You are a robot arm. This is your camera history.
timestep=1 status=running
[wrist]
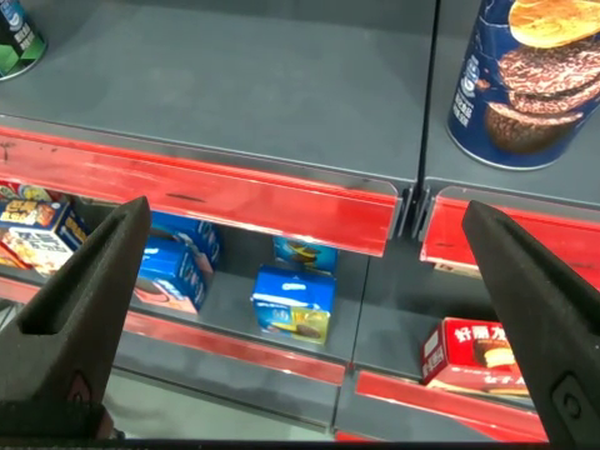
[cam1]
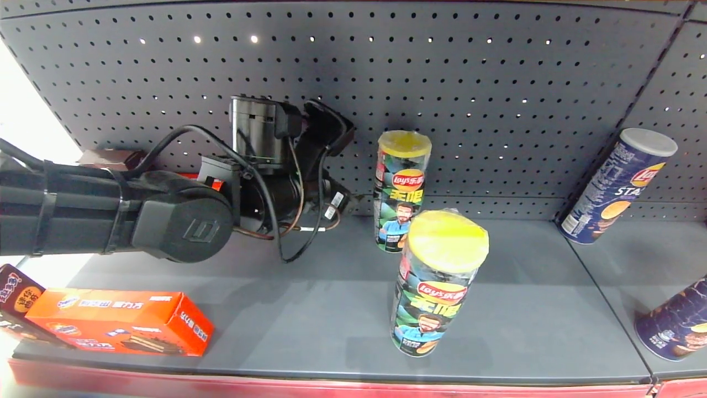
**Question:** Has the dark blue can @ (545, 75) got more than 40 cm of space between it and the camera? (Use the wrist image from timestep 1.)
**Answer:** No.

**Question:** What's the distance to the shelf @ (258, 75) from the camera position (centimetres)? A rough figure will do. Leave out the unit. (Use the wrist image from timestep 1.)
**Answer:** 28

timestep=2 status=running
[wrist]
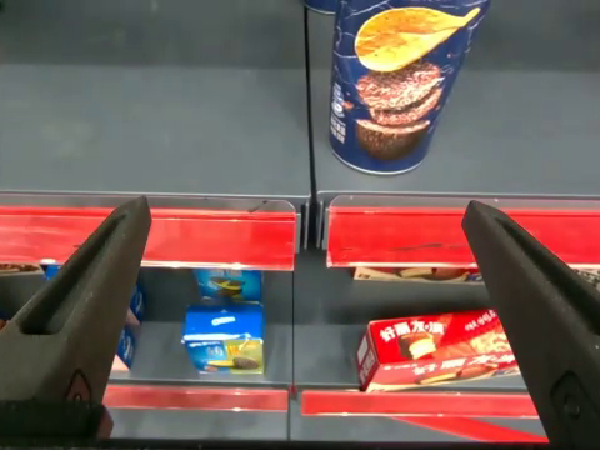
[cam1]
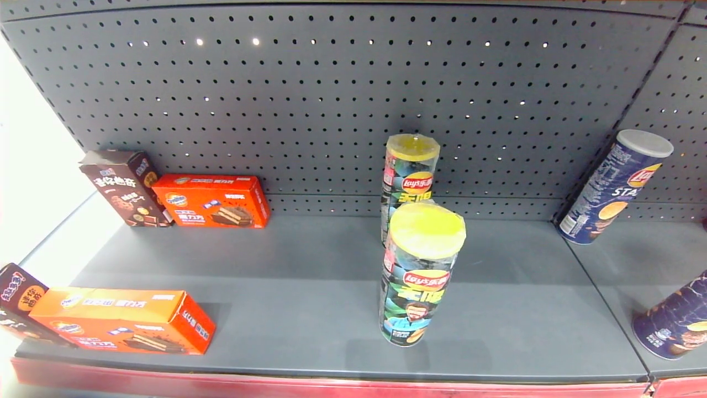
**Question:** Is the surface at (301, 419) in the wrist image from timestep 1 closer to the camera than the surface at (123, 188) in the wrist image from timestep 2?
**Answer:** No.

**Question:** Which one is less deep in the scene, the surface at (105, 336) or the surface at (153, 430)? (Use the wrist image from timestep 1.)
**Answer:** surface at (105, 336)

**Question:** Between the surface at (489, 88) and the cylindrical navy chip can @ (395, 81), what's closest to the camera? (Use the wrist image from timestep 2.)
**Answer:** cylindrical navy chip can @ (395, 81)

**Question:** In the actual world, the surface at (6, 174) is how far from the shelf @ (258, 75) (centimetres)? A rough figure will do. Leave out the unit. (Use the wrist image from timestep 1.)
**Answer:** 20

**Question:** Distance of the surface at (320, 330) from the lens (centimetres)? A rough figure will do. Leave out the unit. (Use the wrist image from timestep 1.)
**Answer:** 56

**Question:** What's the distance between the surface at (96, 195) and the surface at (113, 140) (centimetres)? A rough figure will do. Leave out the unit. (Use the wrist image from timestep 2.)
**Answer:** 5

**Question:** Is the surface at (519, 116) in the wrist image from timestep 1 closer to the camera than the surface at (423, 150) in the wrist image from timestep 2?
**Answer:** Yes.

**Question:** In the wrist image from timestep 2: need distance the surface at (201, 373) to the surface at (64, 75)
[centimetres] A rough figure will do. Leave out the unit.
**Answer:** 44

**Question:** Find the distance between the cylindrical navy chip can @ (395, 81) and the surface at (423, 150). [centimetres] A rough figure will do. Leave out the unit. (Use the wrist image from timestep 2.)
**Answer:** 6

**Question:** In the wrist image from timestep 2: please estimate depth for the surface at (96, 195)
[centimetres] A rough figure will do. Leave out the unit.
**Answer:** 25

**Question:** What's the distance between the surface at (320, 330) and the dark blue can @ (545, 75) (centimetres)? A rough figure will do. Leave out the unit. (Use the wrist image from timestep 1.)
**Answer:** 43

